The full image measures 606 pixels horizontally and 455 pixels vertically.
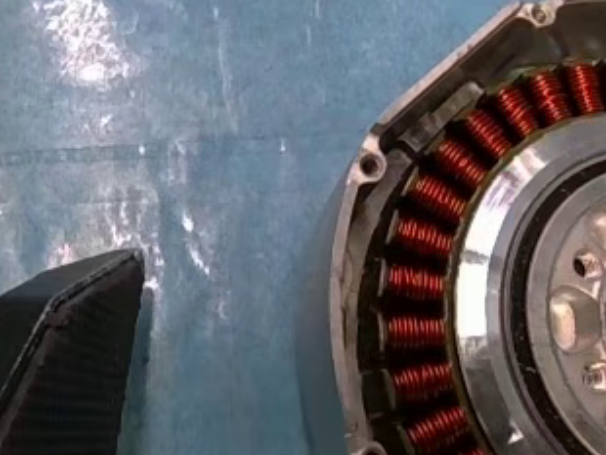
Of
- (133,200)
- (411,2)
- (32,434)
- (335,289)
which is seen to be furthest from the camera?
(411,2)

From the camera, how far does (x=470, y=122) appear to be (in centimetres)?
10.5

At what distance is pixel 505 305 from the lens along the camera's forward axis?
97 mm

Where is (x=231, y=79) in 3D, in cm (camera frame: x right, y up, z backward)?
(-1.2, 2.5, -12.8)

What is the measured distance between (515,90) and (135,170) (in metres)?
0.06

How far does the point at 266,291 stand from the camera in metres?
0.12

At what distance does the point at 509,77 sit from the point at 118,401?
0.07 m

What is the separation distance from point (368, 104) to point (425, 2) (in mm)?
25

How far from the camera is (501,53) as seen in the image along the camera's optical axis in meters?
0.11

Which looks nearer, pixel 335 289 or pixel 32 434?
pixel 32 434

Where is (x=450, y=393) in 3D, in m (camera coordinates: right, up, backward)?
(0.018, -0.020, -0.094)

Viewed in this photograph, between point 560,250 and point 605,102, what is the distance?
24 millimetres

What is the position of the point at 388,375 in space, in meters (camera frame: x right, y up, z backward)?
(0.010, -0.018, -0.095)

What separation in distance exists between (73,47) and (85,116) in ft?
0.04

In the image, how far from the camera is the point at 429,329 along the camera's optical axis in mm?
96

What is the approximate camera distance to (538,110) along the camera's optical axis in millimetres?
107

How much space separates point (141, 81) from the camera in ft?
0.41

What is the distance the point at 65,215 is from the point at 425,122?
5.5 centimetres

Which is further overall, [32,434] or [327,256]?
[327,256]

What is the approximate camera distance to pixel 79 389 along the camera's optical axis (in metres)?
0.08

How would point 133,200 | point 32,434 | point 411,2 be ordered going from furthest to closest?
point 411,2, point 133,200, point 32,434

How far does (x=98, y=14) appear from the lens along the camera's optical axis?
0.13 metres

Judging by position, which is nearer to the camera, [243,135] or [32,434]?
[32,434]
